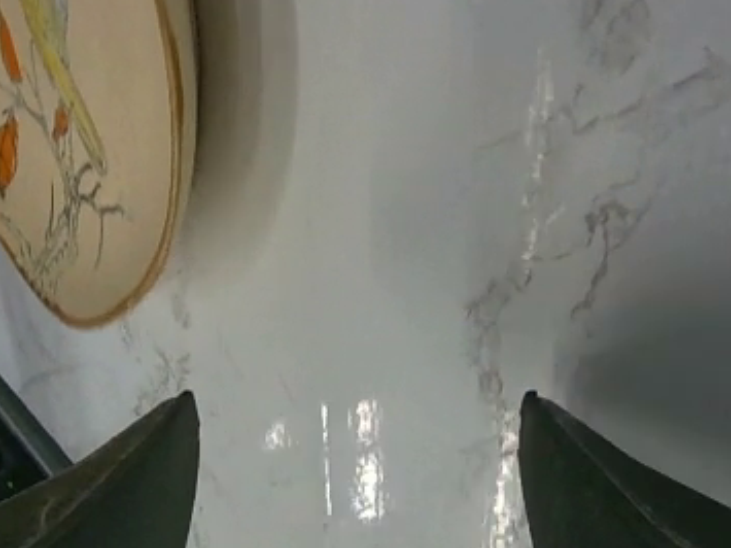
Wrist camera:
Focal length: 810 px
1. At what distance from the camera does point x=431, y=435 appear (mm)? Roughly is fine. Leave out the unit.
188
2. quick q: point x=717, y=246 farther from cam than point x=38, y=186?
no
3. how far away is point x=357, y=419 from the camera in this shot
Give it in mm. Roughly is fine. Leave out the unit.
211
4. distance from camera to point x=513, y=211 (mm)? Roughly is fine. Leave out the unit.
149
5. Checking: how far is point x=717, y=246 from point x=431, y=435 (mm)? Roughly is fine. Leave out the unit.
89
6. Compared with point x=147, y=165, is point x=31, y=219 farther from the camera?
yes
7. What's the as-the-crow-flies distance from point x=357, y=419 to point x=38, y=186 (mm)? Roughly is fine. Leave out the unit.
164
